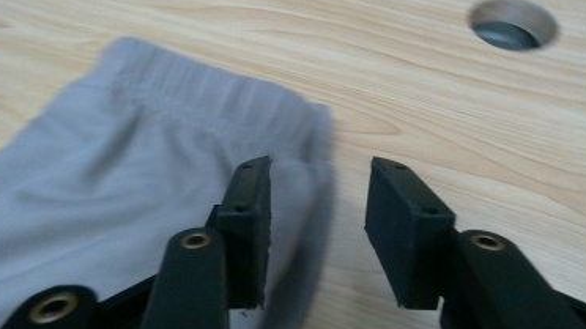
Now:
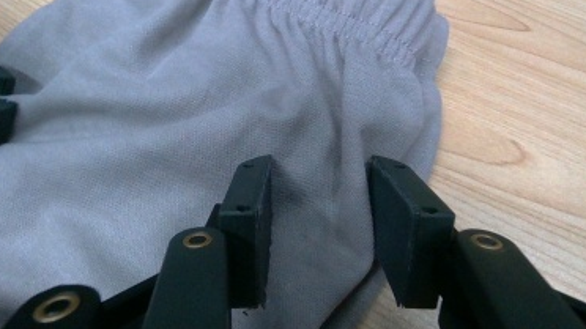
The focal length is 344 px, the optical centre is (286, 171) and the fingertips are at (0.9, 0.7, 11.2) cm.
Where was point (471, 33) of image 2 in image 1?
[349, 143]
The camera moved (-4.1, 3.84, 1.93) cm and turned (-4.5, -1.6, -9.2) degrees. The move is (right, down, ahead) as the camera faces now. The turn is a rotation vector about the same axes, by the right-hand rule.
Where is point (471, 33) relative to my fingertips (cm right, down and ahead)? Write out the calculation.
Same point in image 1: (349, 143)
Lens distortion: small
With the camera's turn undone = (349, 143) rotated by (4.5, 1.6, 9.2) degrees = (365, 127)
Shift in x = 365 − 471 = -106 px
Pixels from centre = 365 − 286 = 79 px
Depth = (focal length × move right − pixels from centre × move ahead) ÷ shift = (344 × (-4.1) − 79 × 1.93) ÷ (-106) = (-1410.4 − 152.47) ÷ (-106) = -1562.87 ÷ (-106) = 14.7 cm
Right of the camera = (x − centre x) × depth ÷ focal length = (471 − 286) × 14.7 ÷ 344 = 7.9 cm
Down from the camera = (y − centre y) × depth ÷ focal length = (33 − 171) × 14.7 ÷ 344 = -5.9 cm
From the fingertips = (right, down, depth) − fingertips = (7.9, -5.9, 14.7) − (0.9, 0.7, 11.2) = (7.0, -6.6, 3.5) cm
Is that point where the fingertips would close? no
